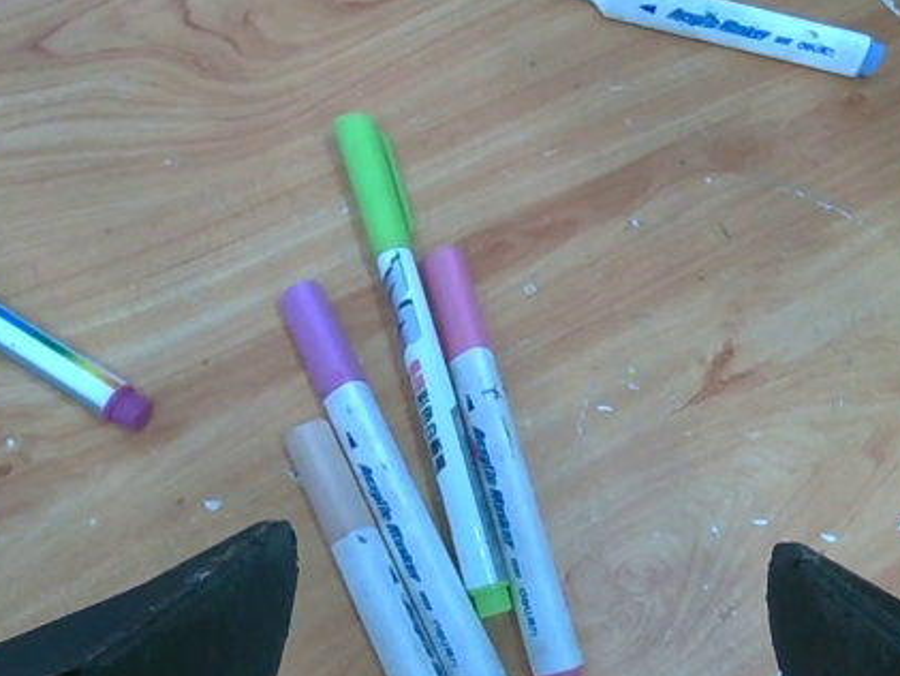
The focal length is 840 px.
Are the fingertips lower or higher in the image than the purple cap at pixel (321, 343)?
Lower
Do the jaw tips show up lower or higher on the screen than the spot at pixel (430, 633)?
Higher
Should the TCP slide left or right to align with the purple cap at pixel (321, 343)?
left
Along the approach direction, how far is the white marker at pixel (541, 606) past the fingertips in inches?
0.9
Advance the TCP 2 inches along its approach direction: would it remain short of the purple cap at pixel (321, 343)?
Yes
